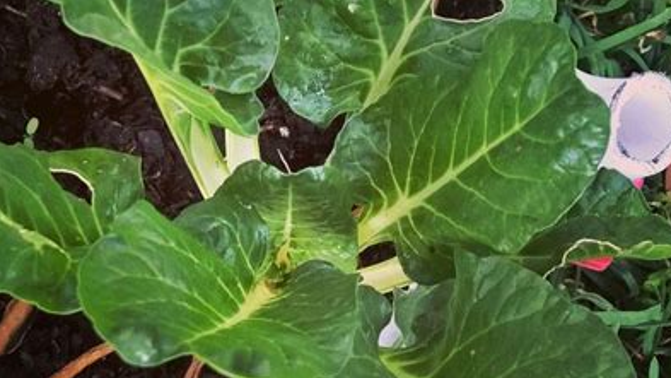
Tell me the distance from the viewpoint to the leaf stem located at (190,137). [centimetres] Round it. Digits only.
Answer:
88
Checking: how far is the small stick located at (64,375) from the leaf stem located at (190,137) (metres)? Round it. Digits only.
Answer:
0.13
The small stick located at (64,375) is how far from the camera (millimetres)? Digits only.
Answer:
888
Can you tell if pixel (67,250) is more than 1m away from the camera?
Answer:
no
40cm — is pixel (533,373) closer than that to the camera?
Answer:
no
